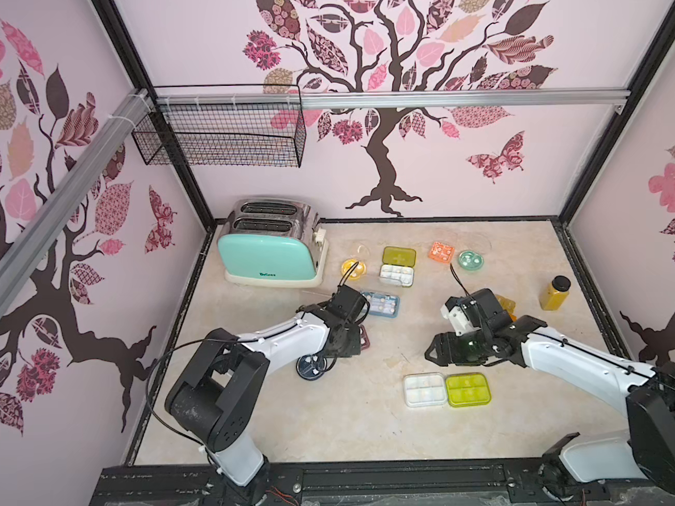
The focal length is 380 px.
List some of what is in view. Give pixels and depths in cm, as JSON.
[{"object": "green lid white pillbox", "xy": [461, 389], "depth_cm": 86.8}, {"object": "clear white pillbox front", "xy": [420, 389], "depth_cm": 87.2}, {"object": "green round pillbox", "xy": [469, 260], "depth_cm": 112.7}, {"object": "olive lid pillbox back", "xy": [397, 267], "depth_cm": 110.5}, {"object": "mint green toaster", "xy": [273, 243], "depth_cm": 97.5}]
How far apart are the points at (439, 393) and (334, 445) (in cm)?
26.2
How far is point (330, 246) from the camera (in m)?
1.156
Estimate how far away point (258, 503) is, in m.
0.720
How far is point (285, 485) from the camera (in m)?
0.747
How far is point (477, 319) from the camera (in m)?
0.715
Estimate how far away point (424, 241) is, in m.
1.182
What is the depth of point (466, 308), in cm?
72.4
